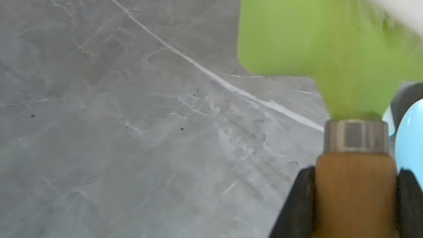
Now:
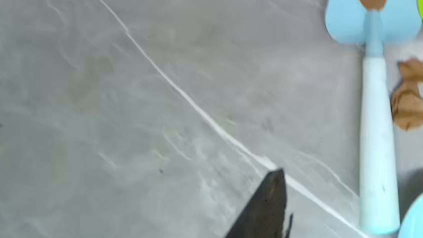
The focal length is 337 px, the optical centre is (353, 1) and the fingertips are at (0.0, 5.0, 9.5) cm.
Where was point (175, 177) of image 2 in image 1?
[195, 131]
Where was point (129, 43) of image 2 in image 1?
[133, 24]
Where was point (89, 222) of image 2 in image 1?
[127, 182]
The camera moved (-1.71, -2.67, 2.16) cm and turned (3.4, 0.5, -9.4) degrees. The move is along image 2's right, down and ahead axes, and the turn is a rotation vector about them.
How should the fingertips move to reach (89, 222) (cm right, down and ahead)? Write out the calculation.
Match in image 1: (127, 182)
Lens distortion: small
Corrected for the turn = (127, 182) rotated by (-3.4, -0.5, 9.4) degrees = (86, 168)
Shift in y = 168 - 222 = -54 px
Pixels from centre = 168 - 1 = 167 px
Depth = (focal length * move down - pixels from centre * move ahead) / shift = (337 * (-2.67) - 167 * 2.16) / (-54) = (-899.79 - 360.72) / (-54) = -1260.51 / (-54) = 23.3 cm
Right of the camera ~ -18.4 cm
Down from the camera ~ 14.4 cm
From the fingertips = (right, down, depth) - fingertips = (-18.4, 14.4, 23.3) - (0.0, 5.0, 9.5) = (-18.4, 9.4, 13.8) cm
Between the fingers? no
